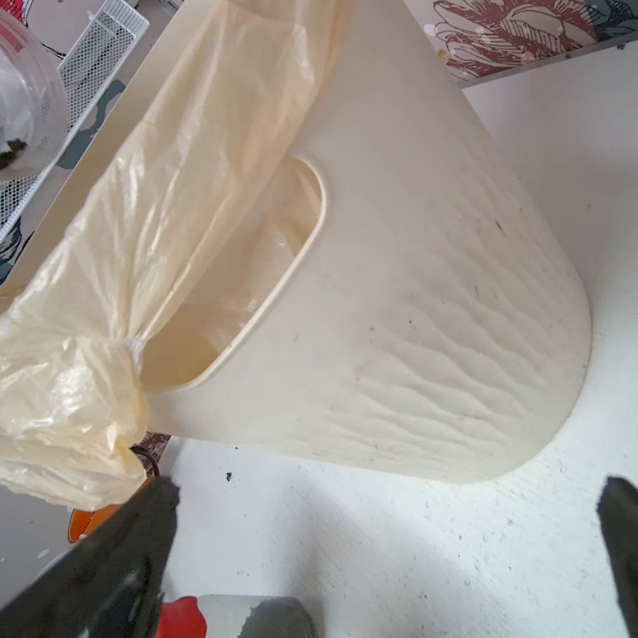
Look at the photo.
For alignment with the yellowish bag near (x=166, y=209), would you move the gripper left or right? Answer in a sentence.
Relative to the gripper, the yellowish bag is on the left.
Relative to the gripper, where exactly is the bin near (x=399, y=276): left/right, above/below, ahead/behind? No need to be exact. Answer in a sentence.
Getting the fingertips onto the bin requires moving 0 cm right, 1 cm up and 8 cm forward.
Report the depth value at the yellowish bag. No need to be exact. Answer in a sentence.
The yellowish bag has a depth from the camera of 11 cm.
State the up/down offset of the yellowish bag from the gripper's pointing line in the gripper's frame. No need to be exact. Answer in a sentence.
In end-effector coordinates, the vertical delta from the gripper's pointing axis to the yellowish bag is 5 cm up.
